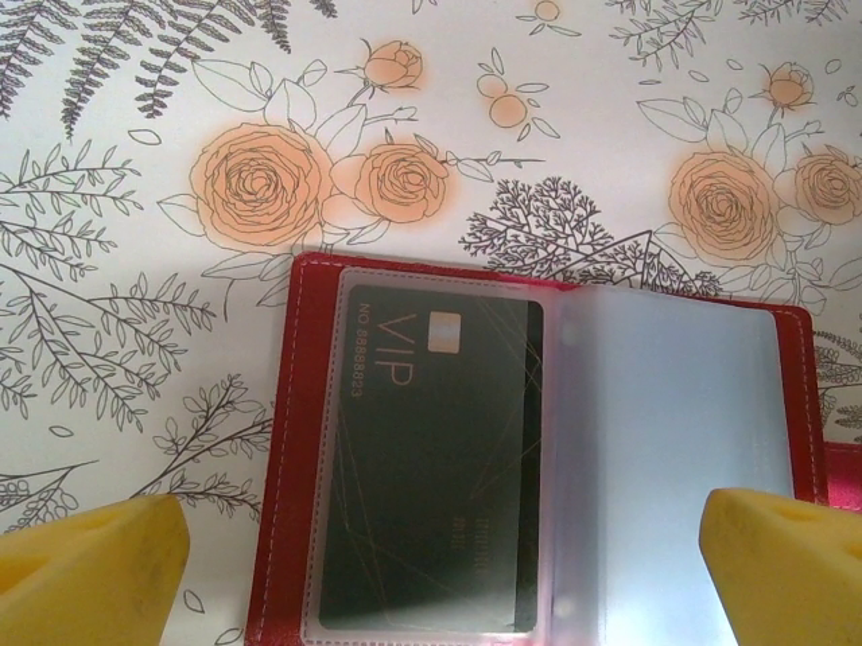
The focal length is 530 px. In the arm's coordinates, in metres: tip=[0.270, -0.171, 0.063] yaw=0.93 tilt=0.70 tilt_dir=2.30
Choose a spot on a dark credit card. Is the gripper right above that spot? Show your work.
Dark credit card: at (433, 528)
Where the gripper would land: (419, 495)
Error right in the picture ≈ 0.003 m
Error up in the picture ≈ -0.008 m
Picture right, in the arm's axes = (cos(yaw), sin(yaw)) = (cos(0.93), sin(0.93)) = (0.598, 0.802)
Picture up, in the arm's axes = (-sin(yaw), cos(yaw)) = (-0.802, 0.598)
Move = error right × picture right + error up × picture up = 0.003 × (0.598, 0.802) + (-0.008) × (-0.802, 0.598) = (0.008, -0.002) m
New position = tip + move = (0.270, -0.171) + (0.008, -0.002) = (0.278, -0.173) m
Length of the move = √(0.008² + (-0.002)²) = 0.008 m
Lined up (within 0.02 m)? 0.008 < 0.02, so yes
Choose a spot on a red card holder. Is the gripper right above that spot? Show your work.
Red card holder: at (276, 608)
Where the gripper would land: (419, 495)
Error right in the picture ≈ -0.035 m
Error up in the picture ≈ -0.026 m
Picture right, in the arm's axes = (cos(yaw), sin(yaw)) = (cos(0.93), sin(0.93)) = (0.598, 0.802)
Picture up, in the arm's axes = (-sin(yaw), cos(yaw)) = (-0.802, 0.598)
Move = error right × picture right + error up × picture up = -0.035 × (0.598, 0.802) + (-0.026) × (-0.802, 0.598) = (0.000, -0.044) m
New position = tip + move = (0.270, -0.171) + (0.000, -0.044) = (0.270, -0.215) m
Length of the move = √(0.000² + (-0.044)²) = 0.044 m
Lined up (within 0.02 m)? 0.044 ≥ 0.02, so no
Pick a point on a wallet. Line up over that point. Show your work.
Wallet: at (504, 447)
Where the gripper would land: (419, 495)
Error right in the picture ≈ 0.022 m
Error up in the picture ≈ 0.012 m
Picture right, in the arm's axes = (cos(yaw), sin(yaw)) = (cos(0.93), sin(0.93)) = (0.598, 0.802)
Picture up, in the arm's axes = (-sin(yaw), cos(yaw)) = (-0.802, 0.598)
Move = error right × picture right + error up × picture up = 0.022 × (0.598, 0.802) + 0.012 × (-0.802, 0.598) = (0.004, 0.025) m
New position = tip + move = (0.270, -0.171) + (0.004, 0.025) = (0.274, -0.146) m
Length of the move = √(0.004² + 0.025²) = 0.025 m
Lined up already (within 0.02 m)? 0.025 ≥ 0.02, so no
